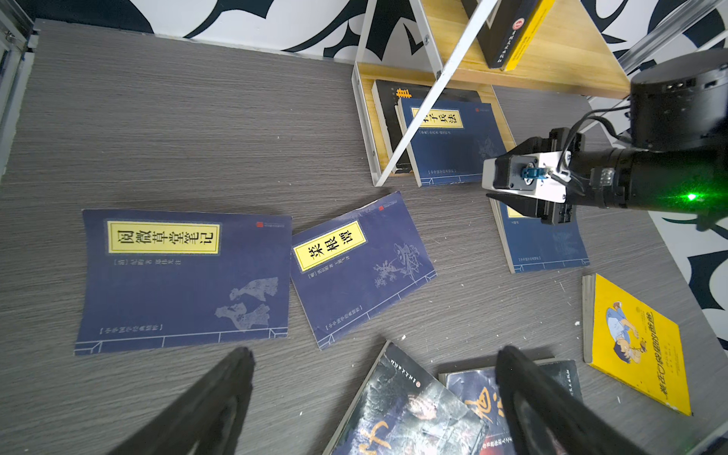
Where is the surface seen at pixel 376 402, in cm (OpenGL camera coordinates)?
(0.3, -18.9, -27.8)

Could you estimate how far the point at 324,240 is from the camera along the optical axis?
1.088 ft

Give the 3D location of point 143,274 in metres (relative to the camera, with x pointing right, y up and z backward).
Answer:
(-0.232, -0.054, -0.256)

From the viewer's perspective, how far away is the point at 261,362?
0.276m

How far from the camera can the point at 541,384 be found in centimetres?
7.4

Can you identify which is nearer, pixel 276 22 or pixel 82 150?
pixel 82 150

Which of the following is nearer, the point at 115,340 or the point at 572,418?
the point at 572,418

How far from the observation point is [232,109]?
0.367m

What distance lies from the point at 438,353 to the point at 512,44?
1.085 feet

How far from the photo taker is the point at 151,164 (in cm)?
30.9

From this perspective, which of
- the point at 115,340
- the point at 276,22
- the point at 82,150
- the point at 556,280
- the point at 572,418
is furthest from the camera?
the point at 556,280

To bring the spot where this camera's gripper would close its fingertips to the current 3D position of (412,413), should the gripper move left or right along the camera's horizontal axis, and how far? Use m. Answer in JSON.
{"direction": "right", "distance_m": 0.045}

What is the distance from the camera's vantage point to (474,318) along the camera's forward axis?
0.373 metres

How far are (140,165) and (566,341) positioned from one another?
64.8 cm

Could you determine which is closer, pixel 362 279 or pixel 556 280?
pixel 362 279

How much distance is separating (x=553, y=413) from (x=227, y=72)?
0.488 m

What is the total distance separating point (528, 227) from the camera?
0.450 m

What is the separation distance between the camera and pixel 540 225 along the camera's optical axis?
46.1 cm

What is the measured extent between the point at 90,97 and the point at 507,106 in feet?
2.351

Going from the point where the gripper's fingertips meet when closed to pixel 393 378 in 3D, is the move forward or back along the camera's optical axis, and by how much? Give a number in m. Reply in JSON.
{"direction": "forward", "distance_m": 0.196}

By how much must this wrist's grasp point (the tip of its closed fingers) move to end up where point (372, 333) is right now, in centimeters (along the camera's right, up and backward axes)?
(0.0, -8.6, -22.9)

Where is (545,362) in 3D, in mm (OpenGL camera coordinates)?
(242, -191, -358)

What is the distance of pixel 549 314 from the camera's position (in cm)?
41.8

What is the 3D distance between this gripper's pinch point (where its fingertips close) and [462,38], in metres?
0.208

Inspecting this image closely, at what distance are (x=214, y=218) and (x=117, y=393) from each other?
168 millimetres

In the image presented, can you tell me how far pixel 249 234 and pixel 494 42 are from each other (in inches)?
11.91

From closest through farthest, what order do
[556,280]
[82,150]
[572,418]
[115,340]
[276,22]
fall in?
[572,418] < [115,340] < [82,150] < [276,22] < [556,280]
